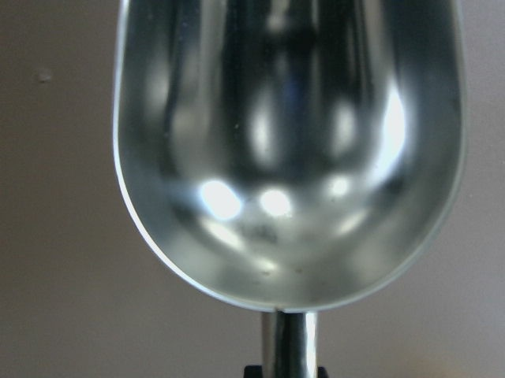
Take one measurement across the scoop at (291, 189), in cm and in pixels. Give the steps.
Physical span: about 15.6 cm
Opposite edges: (121, 189), (455, 189)
Span in the image = 455 - 121 = 334 px
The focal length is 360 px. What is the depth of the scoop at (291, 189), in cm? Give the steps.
Distance from the camera = focal length * physical span / span in the image = 360 * 15.6 / 334 = 16.8 cm
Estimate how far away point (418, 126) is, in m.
0.169
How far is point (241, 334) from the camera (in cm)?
22.9
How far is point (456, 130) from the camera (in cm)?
18.3
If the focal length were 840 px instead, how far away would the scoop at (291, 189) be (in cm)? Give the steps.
Distance from the camera = focal length * physical span / span in the image = 840 * 15.6 / 334 = 39.2 cm
